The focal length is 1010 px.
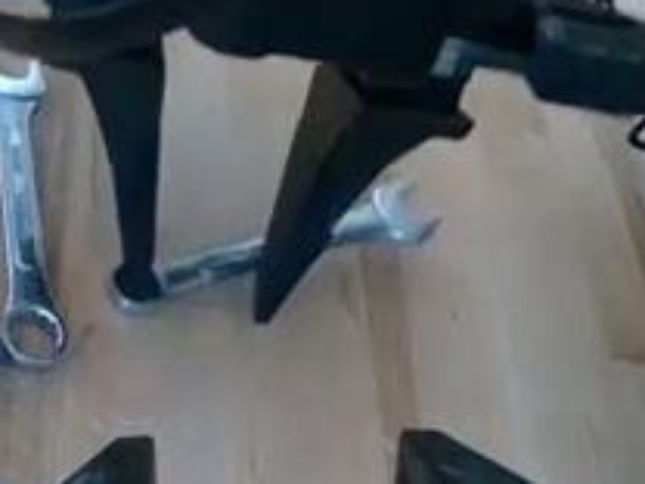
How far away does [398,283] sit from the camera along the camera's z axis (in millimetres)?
322

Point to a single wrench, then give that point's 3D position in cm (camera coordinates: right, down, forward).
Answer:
(215, 265), at (-3.2, 0.7, 29.1)

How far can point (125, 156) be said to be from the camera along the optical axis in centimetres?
25.3

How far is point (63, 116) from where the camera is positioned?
307 millimetres

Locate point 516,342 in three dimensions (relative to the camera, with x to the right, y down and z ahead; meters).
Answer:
(0.059, 0.032, 0.327)

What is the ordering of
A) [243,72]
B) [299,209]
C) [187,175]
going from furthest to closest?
1. [243,72]
2. [187,175]
3. [299,209]

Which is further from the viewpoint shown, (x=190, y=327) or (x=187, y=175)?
(x=187, y=175)

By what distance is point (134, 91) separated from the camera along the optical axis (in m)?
0.241

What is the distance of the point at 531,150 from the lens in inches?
15.33

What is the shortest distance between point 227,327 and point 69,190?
0.062 metres

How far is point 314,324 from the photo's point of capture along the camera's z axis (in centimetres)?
29.8

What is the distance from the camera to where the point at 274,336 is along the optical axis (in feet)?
0.948

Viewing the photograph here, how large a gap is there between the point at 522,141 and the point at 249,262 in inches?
5.47

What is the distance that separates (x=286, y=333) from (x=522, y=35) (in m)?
0.105

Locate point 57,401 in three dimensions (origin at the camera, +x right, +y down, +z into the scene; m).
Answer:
(-0.068, 0.041, 0.248)

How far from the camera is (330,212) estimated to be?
268 mm

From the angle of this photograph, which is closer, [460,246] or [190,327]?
[190,327]

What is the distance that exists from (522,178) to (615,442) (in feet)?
0.341
